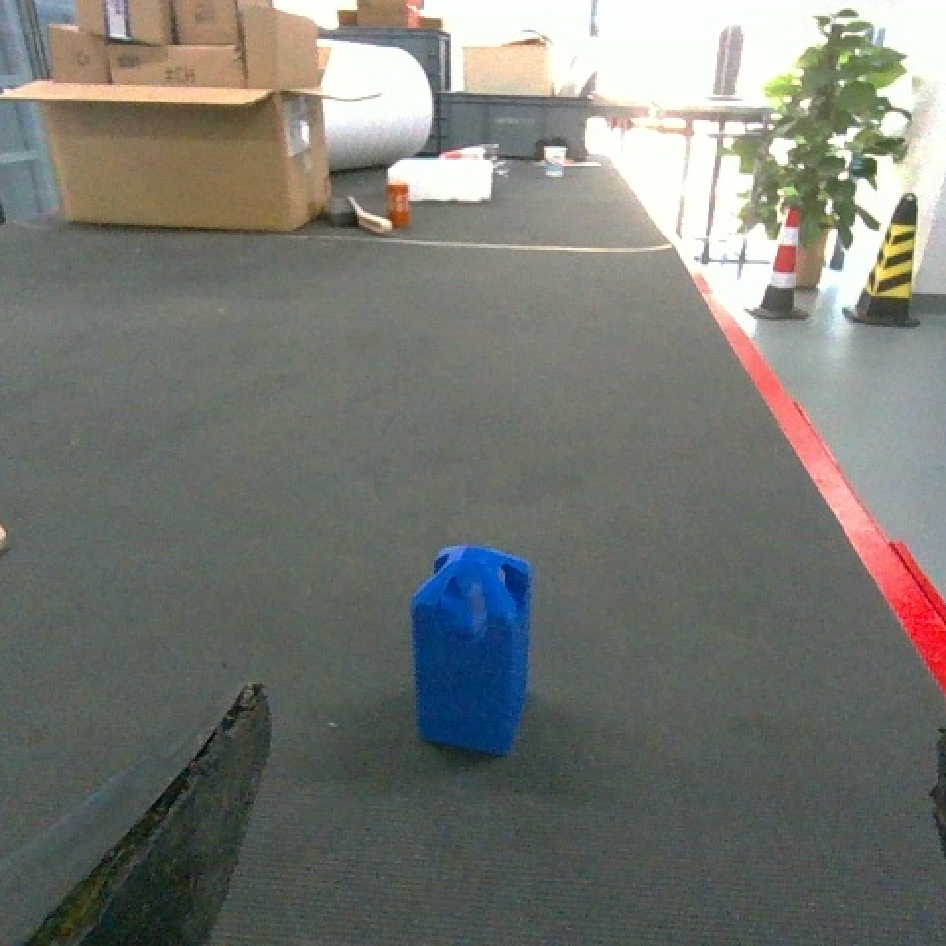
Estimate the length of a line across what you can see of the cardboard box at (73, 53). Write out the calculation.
Actual size ≈ 9.7 cm
Edges: (50, 53), (107, 53)
Size in the image = 107 - 50 = 57 px
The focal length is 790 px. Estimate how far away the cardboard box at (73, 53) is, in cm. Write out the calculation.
Distance from the camera = focal length * actual size / size in the image = 790 * 9.7 / 57 = 134.4 cm
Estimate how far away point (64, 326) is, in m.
0.934
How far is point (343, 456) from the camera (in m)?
0.647
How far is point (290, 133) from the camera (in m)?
1.427
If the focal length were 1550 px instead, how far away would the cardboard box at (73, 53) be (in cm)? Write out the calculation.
Distance from the camera = focal length * actual size / size in the image = 1550 * 9.7 / 57 = 263.8 cm
